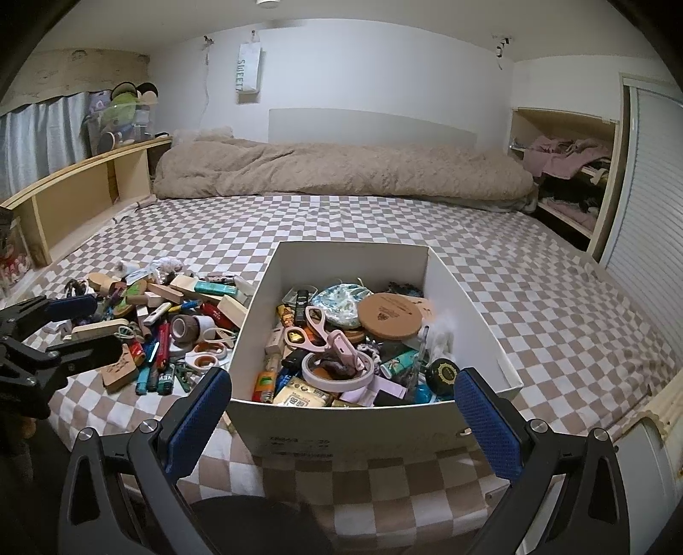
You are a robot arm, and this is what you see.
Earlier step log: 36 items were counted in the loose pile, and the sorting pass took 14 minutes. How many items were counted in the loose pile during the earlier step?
The earlier step counted 36 items in the loose pile.
Determine whether the point located at (455, 302) is positioned farther from the camera than the checkered sheet located at (384, 222). Return JSON.
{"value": false}
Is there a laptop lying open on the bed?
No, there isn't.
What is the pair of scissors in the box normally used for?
Cutting things such as paper or tape.
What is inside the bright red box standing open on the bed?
The open box is white, not red; it holds assorted small items.
